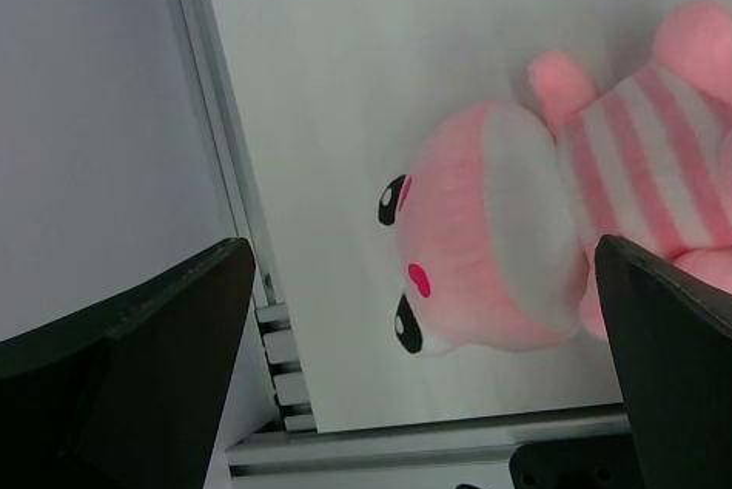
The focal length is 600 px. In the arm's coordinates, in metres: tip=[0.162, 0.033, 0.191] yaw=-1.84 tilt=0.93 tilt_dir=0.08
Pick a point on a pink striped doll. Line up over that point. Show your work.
Pink striped doll: pixel (664, 162)
Going straight down, the gripper lands at: (530, 218)
Error right in the image ≈ 0.049 m
Error up in the image ≈ 0.022 m
Image right, in the arm's axes = (cos(yaw), sin(yaw)) = (cos(-1.84), sin(-1.84)) = (-0.266, -0.964)
Image up, in the arm's axes = (-sin(yaw), cos(yaw)) = (0.964, -0.266)
Move = error right * image right + error up * image up = 0.049 * (-0.266, -0.964) + 0.022 * (0.964, -0.266) = (0.008, -0.053) m
Goal = tip + move = (0.162, 0.033) + (0.008, -0.053) = (0.170, -0.020) m
Distance to move = sqrt(0.008^2 + (-0.053)^2) = 0.054 m
Lined up before moving (within 0.02 m)? 0.054 >= 0.02, so no
